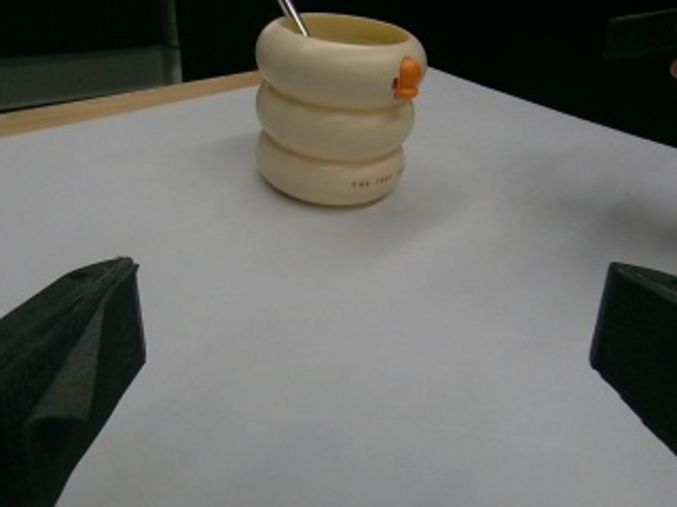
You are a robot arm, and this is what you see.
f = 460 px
(1) I need to know: is the point at (390, 339) nearer the camera than the holder at pixel (335, 104) is?
A: No
B: Yes
Solution: B
(2) I need to know: is the point at (519, 210) nearer the camera than the point at (396, 322) is?
A: Yes
B: No
Solution: B
(3) I need to know: is the point at (218, 436) nearer the camera than the point at (125, 235) is?
A: Yes
B: No
Solution: A
(4) I need to know: is the point at (593, 463) nearer the camera than the point at (546, 273) is?
A: No
B: Yes
Solution: B
(5) Can you measure the point at (519, 210) to the holder at pixel (335, 104)?
A: 8.5 cm
B: 30.0 cm
C: 15.9 cm
D: 56.5 cm
Solution: C
(6) Length of the straight line joining the point at (546, 273) and the point at (390, 339)?
A: 6.2 cm
B: 11.7 cm
Solution: B
